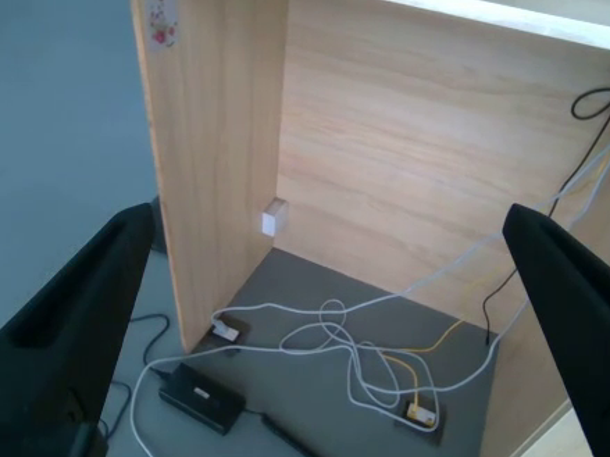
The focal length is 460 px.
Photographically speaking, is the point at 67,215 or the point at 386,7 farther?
the point at 67,215

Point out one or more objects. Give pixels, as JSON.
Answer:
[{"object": "cables", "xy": [356, 357]}]

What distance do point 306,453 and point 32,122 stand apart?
1.720 m

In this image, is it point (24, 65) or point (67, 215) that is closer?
point (67, 215)

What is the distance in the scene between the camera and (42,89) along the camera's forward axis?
207.9cm

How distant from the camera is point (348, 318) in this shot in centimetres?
135.8

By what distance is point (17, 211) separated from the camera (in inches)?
62.40

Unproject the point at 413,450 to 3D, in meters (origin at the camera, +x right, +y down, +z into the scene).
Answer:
(0.264, 0.540, 1.114)

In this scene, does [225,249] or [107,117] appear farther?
[107,117]

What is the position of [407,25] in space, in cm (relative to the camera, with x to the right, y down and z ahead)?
(21.4, -42.0, 95.7)

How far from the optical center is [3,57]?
225.2 centimetres

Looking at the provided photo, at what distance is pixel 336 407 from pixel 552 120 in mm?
837

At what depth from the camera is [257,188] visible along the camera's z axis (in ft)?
4.074

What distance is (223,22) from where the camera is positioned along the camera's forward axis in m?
0.826

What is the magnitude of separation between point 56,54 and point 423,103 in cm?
201.5

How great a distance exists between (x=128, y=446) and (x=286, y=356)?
44.7 cm

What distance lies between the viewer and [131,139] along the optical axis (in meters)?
1.862

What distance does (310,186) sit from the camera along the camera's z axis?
1317mm
